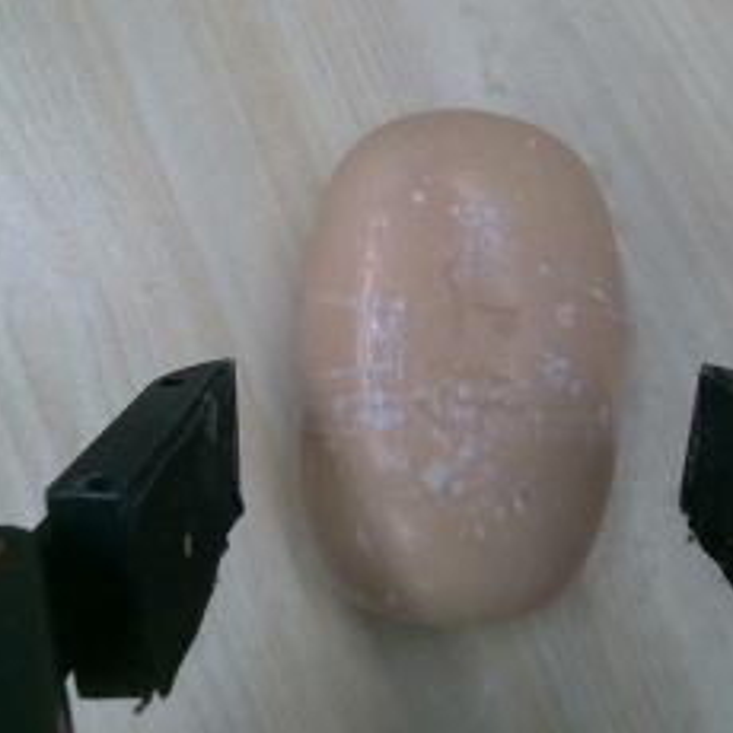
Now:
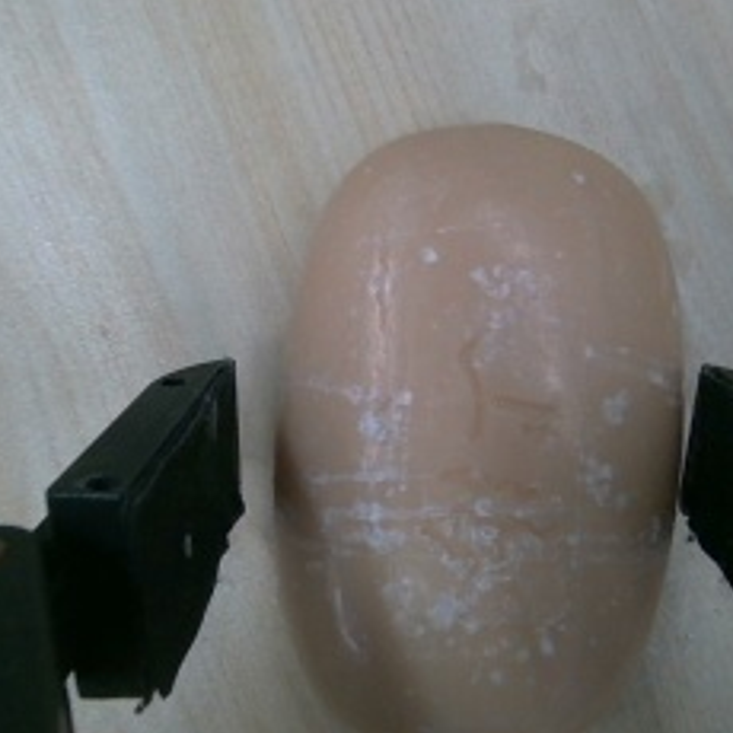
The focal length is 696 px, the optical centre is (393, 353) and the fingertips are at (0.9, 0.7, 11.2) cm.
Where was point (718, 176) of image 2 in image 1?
[646, 160]
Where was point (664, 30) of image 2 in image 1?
[597, 50]
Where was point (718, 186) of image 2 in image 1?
[647, 168]
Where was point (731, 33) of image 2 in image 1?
[650, 52]
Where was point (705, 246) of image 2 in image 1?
[639, 215]
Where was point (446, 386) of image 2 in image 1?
[433, 295]
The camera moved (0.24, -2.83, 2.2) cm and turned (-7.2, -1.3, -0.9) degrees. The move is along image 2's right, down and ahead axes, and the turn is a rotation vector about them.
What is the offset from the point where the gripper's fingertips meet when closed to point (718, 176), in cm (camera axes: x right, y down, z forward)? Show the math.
Match in image 1: (646, 160)
Lens distortion: small
With the camera's turn undone = (646, 160) rotated by (7.2, 1.3, 0.9) degrees = (680, 64)
Disparity in y = 64 − 176 = -112 px
Pixels from centre = 64 − 353 = -289 px
Depth = (focal length × move down − pixels from centre × move ahead) ÷ disparity = (696 × (-2.83) − (-289) × 2.2) ÷ (-112) = (-1969.68 − (-635.8)) ÷ (-112) = -1333.88 ÷ (-112) = 11.9 cm
Right of the camera = (x − centre x) × depth ÷ focal length = (718 − 393) × 11.9 ÷ 696 = 5.6 cm
Down from the camera = (y − centre y) × depth ÷ focal length = (176 − 353) × 11.9 ÷ 696 = -3.0 cm
Offset = (right, down, depth) − fingertips = (5.6, -3.0, 11.9) − (0.9, 0.7, 11.2) = (4.7, -3.7, 0.7) cm
Between the fingers? no
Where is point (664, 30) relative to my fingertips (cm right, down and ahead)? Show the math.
Match in image 1: (597, 50)
Lens distortion: small
With the camera's turn undone = (597, 50) rotated by (7.2, 1.3, 0.9) degrees = (634, -60)
Disparity in y = -60 − 30 = -90 px
Pixels from centre = -60 − 353 = -413 px
Depth = (focal length × move down − pixels from centre × move ahead) ÷ disparity = (696 × (-2.83) − (-413) × 2.2) ÷ (-90) = (-1969.68 − (-908.6)) ÷ (-90) = -1061.08 ÷ (-90) = 11.8 cm
Right of the camera = (x − centre x) × depth ÷ focal length = (664 − 393) × 11.8 ÷ 696 = 4.6 cm
Down from the camera = (y − centre y) × depth ÷ focal length = (30 − 353) × 11.8 ÷ 696 = -5.5 cm
Offset = (right, down, depth) − fingertips = (4.6, -5.5, 11.8) − (0.9, 0.7, 11.2) = (3.7, -6.2, 0.6) cm
Between the fingers? no
